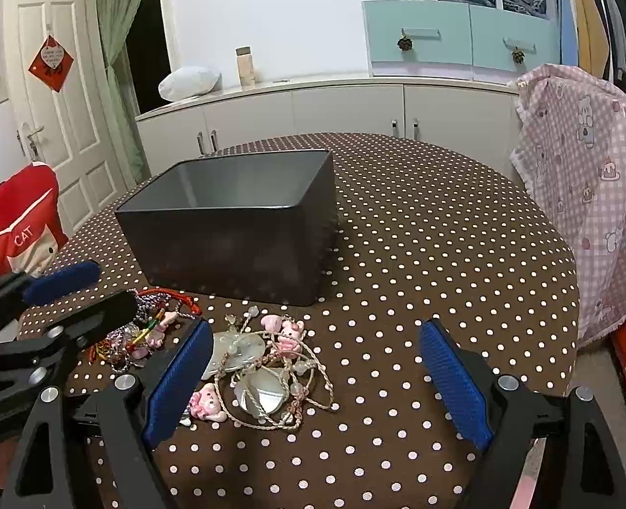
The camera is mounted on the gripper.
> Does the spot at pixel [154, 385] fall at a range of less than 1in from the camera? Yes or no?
no
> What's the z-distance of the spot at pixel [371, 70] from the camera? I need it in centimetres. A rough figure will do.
88cm
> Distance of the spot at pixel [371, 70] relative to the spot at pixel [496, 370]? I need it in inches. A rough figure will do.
41in
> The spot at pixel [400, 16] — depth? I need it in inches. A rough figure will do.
29in
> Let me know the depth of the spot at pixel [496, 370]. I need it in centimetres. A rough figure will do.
12cm
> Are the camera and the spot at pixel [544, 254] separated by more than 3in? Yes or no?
yes
